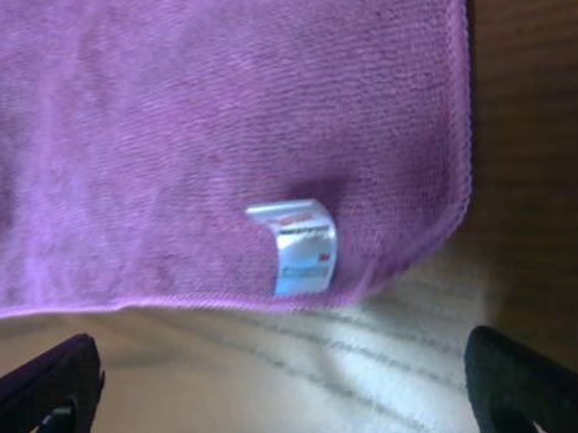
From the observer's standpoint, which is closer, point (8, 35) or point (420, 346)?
point (420, 346)

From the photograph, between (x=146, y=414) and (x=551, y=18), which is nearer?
(x=551, y=18)

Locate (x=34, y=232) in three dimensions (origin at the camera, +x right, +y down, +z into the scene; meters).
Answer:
(-0.127, 0.008, 0.196)

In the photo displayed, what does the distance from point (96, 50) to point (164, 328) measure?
4.85 inches

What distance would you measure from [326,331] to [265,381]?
0.033 meters

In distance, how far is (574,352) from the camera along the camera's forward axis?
0.321ft

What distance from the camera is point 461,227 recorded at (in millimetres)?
109

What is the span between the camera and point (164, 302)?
0.157 m

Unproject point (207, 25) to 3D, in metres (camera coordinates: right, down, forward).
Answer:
(-0.029, -0.067, 0.140)

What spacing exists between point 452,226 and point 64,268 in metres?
0.170

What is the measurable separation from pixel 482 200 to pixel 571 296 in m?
0.030

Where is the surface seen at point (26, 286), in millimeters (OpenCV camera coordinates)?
(-132, 35, 197)

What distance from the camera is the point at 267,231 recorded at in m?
0.133

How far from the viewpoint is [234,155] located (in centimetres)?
13.8

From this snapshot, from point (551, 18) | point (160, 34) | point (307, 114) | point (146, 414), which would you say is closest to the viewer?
point (551, 18)

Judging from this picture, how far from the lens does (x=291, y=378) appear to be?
0.138 m

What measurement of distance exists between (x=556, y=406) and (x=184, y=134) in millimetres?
130

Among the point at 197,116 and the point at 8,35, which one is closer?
the point at 197,116

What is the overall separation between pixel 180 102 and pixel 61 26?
0.285 ft

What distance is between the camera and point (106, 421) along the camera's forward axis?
0.193 meters

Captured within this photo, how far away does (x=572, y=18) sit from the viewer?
9.4 cm

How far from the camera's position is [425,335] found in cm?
11.5

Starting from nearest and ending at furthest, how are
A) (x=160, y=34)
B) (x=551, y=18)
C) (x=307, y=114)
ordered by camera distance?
(x=551, y=18)
(x=307, y=114)
(x=160, y=34)
